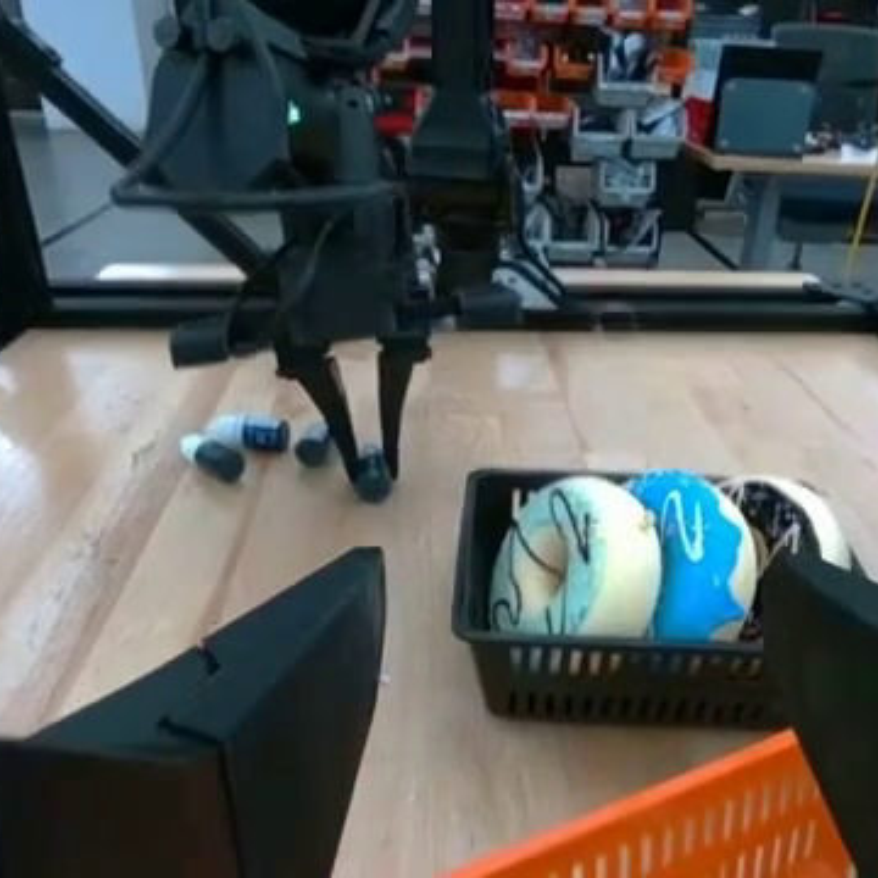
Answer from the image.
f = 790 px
vertical offset, wrist-cam image, gripper line to the black basket located at (552, 679)
Give it in millimetres.
Down by 113 mm.
vertical offset, wrist-cam image, gripper line to the orange basket located at (725, 820)
Give it in millimetres.
Down by 114 mm.
how far is the black basket located at (552, 679) in front of gripper along the direction its pointing
Give it in millimetres.
127 mm.
How much reach is still needed along the approach axis to get level with the orange basket located at (725, 820) in millimetres?
68 mm.
